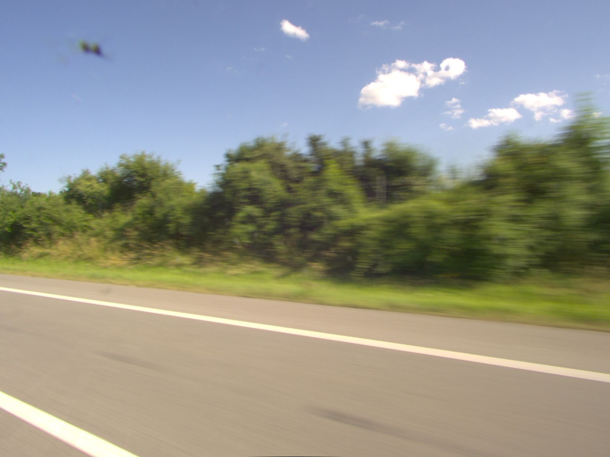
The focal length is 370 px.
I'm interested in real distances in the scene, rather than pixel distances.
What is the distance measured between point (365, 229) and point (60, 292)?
30.7 feet

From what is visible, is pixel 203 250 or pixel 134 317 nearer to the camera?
pixel 134 317

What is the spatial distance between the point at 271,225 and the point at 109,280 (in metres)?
6.35

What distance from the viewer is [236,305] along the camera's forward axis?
27.7 ft

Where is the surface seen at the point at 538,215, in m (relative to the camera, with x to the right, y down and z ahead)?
(6.01, -0.31, 9.84)

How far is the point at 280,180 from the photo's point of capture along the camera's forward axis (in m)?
18.8

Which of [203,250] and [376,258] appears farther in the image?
[203,250]

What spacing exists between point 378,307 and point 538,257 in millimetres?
4788

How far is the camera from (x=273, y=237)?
47.1 ft

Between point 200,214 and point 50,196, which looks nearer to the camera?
point 200,214

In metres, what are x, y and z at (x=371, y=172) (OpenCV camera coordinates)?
(2.84, -2.31, 16.19)

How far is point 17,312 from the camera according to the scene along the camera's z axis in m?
7.57

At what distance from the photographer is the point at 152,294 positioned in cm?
1027

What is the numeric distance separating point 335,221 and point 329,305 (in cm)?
484

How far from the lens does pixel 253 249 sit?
15095 millimetres

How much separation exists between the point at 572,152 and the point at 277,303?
28.2 feet

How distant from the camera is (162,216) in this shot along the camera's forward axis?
18.4 meters

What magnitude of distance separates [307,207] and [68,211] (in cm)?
1788

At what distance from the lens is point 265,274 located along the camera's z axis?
531 inches

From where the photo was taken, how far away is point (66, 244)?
2181 centimetres

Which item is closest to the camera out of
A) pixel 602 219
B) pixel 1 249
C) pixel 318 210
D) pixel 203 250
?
pixel 602 219

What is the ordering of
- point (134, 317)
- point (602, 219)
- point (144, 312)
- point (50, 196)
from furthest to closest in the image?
point (50, 196)
point (602, 219)
point (144, 312)
point (134, 317)

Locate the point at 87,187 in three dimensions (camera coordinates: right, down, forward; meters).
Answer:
(-15.68, -2.86, 26.52)
